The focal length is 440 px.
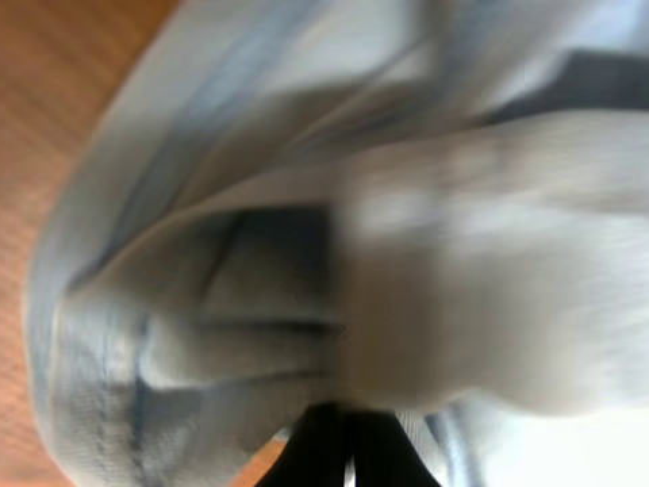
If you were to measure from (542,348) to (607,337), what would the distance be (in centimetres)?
1.7

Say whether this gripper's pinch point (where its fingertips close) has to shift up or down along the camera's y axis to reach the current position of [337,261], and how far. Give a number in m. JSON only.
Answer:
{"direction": "up", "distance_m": 0.030}

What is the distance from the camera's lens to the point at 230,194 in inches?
3.70

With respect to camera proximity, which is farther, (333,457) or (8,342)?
(8,342)

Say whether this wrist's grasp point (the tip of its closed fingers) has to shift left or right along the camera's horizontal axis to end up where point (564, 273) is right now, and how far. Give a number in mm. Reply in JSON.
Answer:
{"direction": "right", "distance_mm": 50}

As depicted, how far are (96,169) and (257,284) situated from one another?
3.9 centimetres

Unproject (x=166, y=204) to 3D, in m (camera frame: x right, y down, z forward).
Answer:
(-0.033, -0.008, 0.094)

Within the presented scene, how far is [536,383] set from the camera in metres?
0.102

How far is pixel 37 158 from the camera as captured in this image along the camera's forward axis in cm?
7.8

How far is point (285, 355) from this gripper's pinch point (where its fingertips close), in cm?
1.7

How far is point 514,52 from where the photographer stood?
0.280 feet

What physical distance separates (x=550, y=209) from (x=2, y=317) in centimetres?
11.2

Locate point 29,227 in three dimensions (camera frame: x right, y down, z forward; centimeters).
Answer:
(-5.3, -0.3, 8.3)

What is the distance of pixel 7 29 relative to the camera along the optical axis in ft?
0.211

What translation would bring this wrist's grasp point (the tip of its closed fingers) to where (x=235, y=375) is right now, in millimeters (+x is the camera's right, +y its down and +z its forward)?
(-25, -4, 6)

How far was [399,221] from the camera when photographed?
0.310 ft

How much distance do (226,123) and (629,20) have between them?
0.079 m

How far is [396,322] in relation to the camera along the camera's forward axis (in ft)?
0.325

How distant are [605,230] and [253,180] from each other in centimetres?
8.0

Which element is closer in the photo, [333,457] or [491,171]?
[333,457]

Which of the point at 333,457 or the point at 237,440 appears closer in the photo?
the point at 333,457

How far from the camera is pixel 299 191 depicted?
0.093 metres

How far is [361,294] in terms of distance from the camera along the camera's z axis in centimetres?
9.8

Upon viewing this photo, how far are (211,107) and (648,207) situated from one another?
0.100m

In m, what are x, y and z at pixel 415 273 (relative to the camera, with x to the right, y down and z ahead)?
(0.020, 0.007, 0.097)
